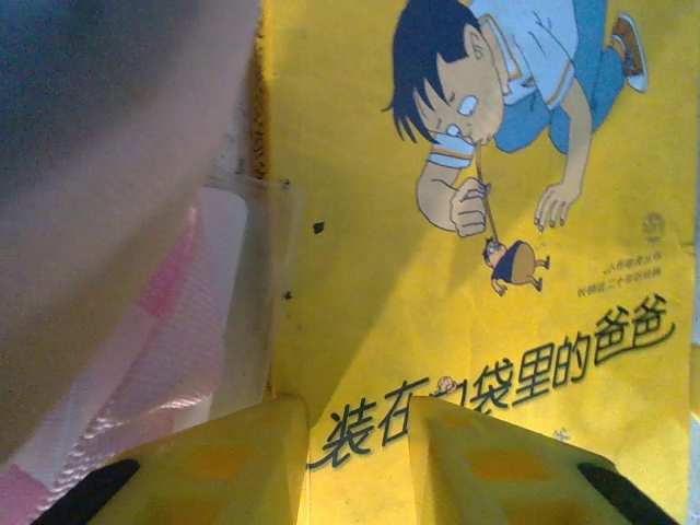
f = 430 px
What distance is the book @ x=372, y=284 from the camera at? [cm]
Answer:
About 9.4 cm.
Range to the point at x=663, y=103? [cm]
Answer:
About 13.2 cm.
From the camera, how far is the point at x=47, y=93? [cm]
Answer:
About 6.8 cm.
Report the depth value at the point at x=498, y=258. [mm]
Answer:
About 109 mm.
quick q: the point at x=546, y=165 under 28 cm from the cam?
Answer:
Yes.
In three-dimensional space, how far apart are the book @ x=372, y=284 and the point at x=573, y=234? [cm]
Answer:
About 6.6 cm.
